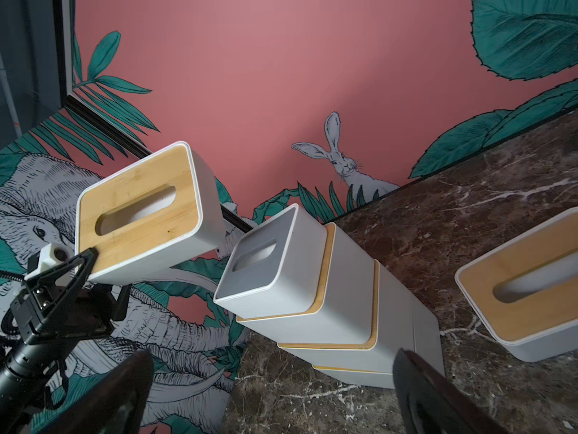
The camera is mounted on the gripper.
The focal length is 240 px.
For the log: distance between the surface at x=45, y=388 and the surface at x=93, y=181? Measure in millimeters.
About 677 millimeters apart.
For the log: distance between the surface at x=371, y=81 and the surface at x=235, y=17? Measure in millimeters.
About 329 millimeters apart.
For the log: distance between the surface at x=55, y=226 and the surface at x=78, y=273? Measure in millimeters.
About 606 millimeters apart.
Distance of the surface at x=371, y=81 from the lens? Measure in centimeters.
Looks like 56 centimeters.
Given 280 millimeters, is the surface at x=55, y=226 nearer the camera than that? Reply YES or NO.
NO.
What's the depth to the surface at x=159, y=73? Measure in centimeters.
That's 68 centimeters.
